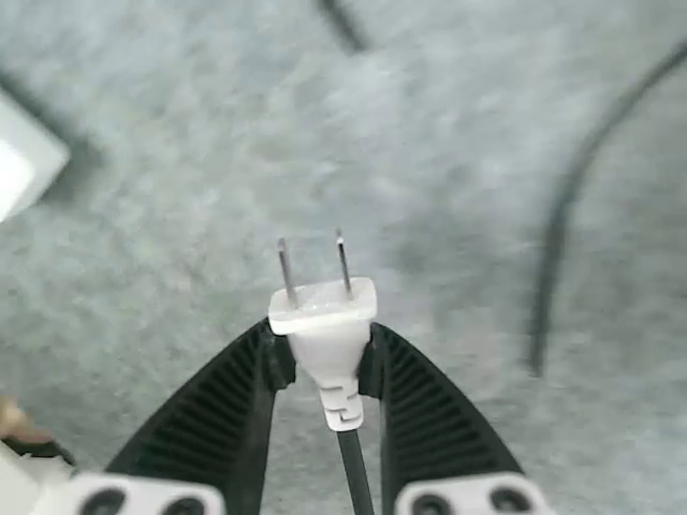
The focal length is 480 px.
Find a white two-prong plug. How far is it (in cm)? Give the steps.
Position in the image: (323, 317)
Endpoints: (269, 323), (369, 335)
Span in the image = √((369 − 269)² + (335 − 323)²) = 101 px
Actual span ≈ 2.4 cm
Depth = focal length × actual span / span in the image = 480 × 2.4 / 101 = 11.4 cm
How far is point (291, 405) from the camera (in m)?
0.205
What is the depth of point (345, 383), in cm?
12.0
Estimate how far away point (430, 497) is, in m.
0.073
